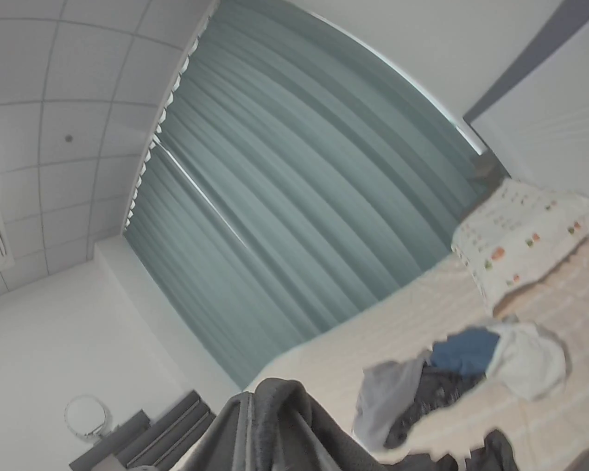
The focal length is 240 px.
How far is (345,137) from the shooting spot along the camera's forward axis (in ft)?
5.133

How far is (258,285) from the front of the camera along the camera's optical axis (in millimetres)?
2141

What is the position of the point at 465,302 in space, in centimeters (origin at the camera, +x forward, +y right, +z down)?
(71.7, 58.3, 20.2)

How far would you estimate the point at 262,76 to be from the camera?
5.431 feet

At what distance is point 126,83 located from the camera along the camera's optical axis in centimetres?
158.0

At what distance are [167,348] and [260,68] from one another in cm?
305.6

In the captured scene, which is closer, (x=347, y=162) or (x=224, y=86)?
(x=347, y=162)

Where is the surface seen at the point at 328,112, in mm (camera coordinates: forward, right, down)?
(1560, 243, -821)

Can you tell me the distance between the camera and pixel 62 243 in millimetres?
2102

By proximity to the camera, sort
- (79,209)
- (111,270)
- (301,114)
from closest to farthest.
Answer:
(301,114)
(79,209)
(111,270)

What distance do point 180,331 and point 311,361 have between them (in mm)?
2172

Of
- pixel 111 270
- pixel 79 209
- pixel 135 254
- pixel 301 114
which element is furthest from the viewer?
pixel 135 254

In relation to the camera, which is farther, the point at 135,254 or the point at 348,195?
the point at 135,254

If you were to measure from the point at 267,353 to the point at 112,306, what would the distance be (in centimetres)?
222.0

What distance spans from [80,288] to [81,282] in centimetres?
9.9

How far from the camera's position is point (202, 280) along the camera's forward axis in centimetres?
246.5

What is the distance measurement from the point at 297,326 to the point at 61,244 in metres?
2.966

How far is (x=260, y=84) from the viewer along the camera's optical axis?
5.517 ft

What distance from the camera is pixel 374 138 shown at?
1494mm

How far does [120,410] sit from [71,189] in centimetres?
256.0

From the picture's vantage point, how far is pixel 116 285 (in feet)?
8.486

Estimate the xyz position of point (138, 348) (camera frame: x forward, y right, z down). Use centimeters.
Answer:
(244.4, -198.2, 143.8)

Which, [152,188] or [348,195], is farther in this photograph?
[152,188]
